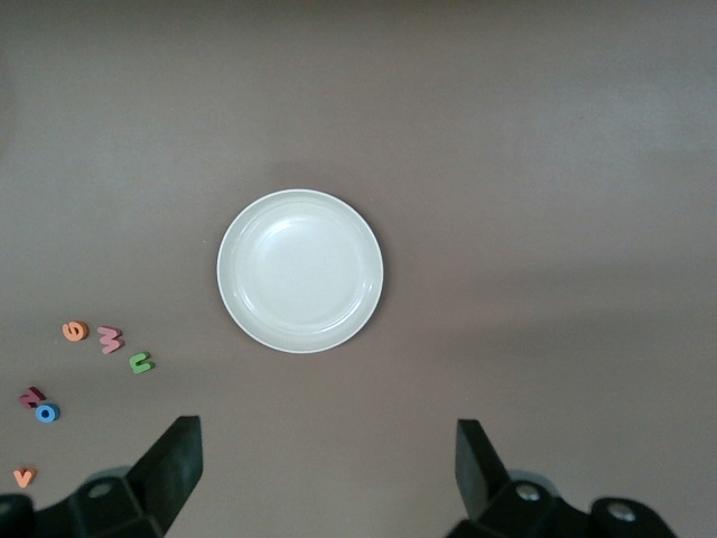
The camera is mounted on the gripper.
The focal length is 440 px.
Guess how far the beige plate at 300,270 is from the lens. I need it in cm.
I'd estimate 53.9 cm.
the depth at the spot at pixel 537,148? I need it in cm.
The spot at pixel 537,148 sits about 52.2 cm away.
The spot at pixel 646,56 is how far from the camera? I need it in cm.
It's roughly 50.6 cm from the lens.
